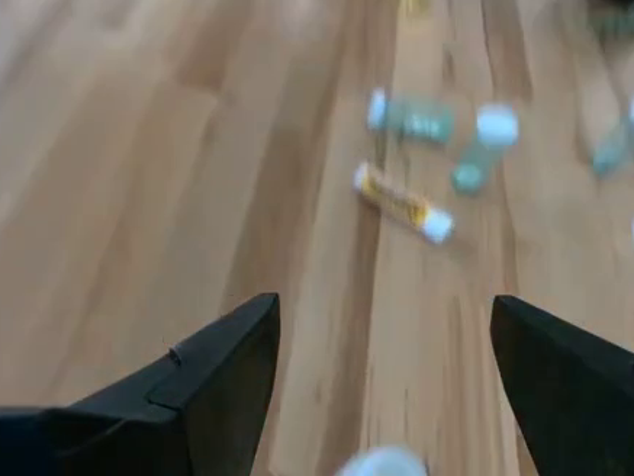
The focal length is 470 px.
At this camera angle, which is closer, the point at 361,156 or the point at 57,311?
the point at 57,311

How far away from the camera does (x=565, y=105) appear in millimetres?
414

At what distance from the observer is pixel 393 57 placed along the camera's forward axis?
16.37 inches

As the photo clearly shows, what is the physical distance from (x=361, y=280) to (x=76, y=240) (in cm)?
17.0

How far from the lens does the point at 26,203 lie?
292 mm

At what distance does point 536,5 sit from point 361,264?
40.6 centimetres

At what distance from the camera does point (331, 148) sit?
34.7 centimetres

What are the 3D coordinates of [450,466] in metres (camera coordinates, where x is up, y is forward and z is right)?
(-0.121, 0.244, 0.071)

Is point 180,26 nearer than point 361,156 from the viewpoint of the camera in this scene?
No

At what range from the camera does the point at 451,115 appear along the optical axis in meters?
0.382

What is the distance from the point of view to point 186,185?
0.314m

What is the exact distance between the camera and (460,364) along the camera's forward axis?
0.273 m

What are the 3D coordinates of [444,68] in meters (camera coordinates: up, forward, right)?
(0.154, 0.417, 0.116)

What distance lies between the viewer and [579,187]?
36.1cm

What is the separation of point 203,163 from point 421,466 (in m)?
0.231

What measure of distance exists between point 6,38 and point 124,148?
13.8 centimetres

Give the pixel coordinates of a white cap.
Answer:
(379, 473)

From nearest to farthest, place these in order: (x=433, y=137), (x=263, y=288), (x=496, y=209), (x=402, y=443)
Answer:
1. (x=402, y=443)
2. (x=263, y=288)
3. (x=496, y=209)
4. (x=433, y=137)
